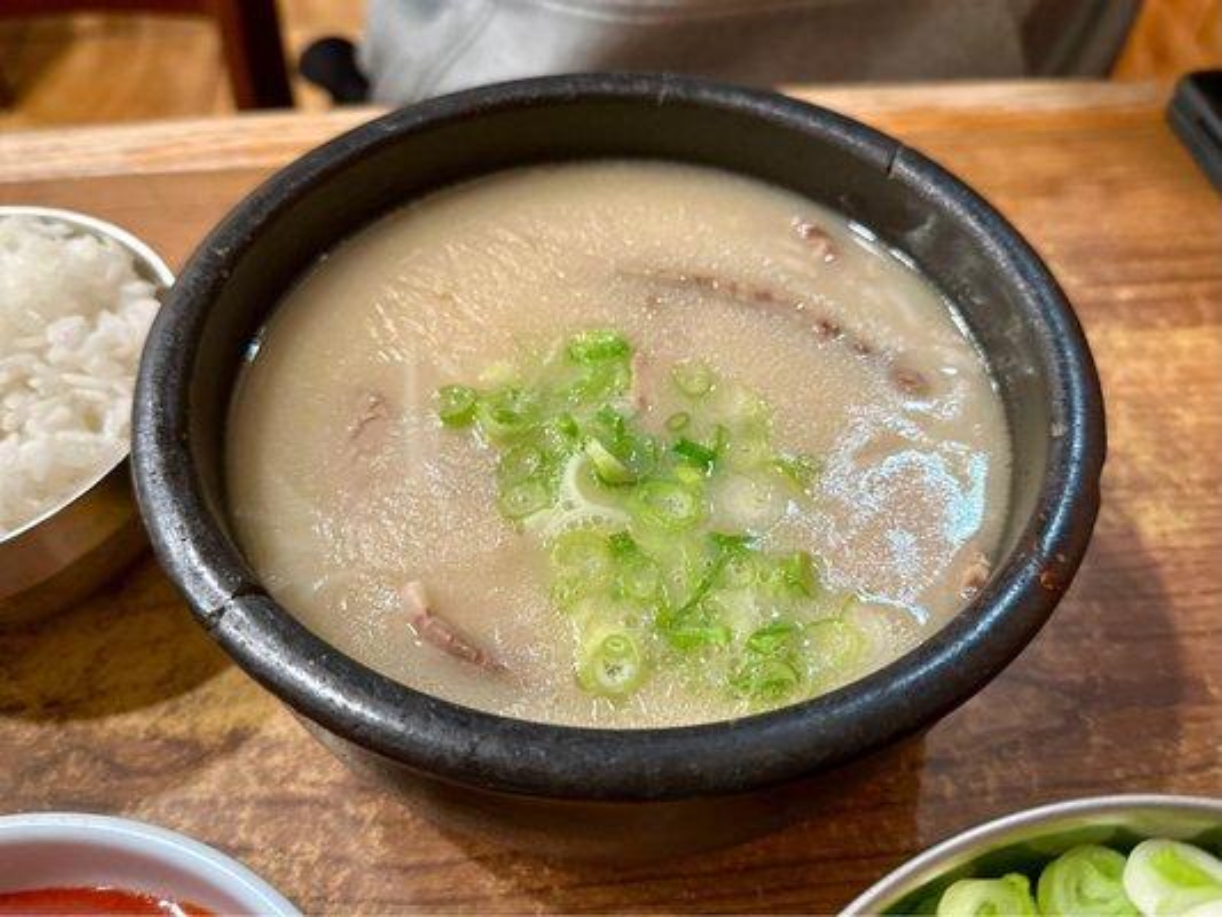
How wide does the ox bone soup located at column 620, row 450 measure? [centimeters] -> approximately 14.8 cm
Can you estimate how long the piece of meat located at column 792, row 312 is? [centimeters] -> approximately 6.7 cm
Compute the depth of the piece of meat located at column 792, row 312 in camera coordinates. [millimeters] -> approximately 393 mm
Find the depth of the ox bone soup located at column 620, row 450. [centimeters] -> approximately 36.1 cm
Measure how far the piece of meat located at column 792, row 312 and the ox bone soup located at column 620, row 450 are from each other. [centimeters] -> approximately 5.5 cm
